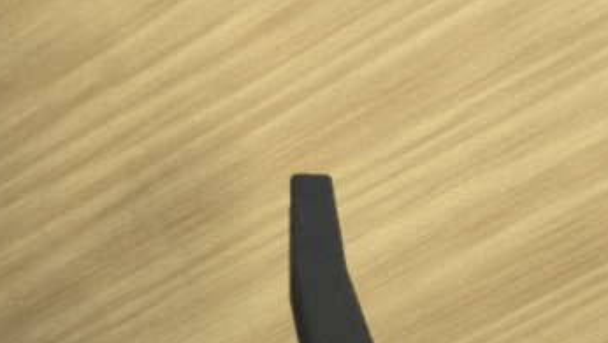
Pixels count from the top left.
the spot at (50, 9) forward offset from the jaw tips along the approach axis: 7.3 cm.
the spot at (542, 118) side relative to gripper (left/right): Right.
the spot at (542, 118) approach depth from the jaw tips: 7.1 cm.
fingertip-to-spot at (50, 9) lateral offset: 2.4 cm left.
